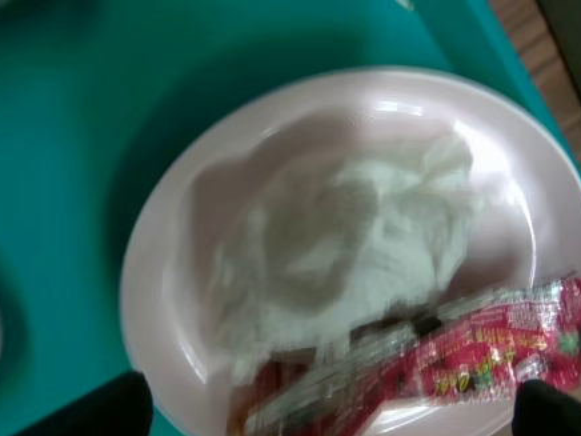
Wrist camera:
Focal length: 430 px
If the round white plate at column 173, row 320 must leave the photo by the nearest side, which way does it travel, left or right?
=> left
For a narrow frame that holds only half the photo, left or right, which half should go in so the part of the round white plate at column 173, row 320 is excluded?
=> right
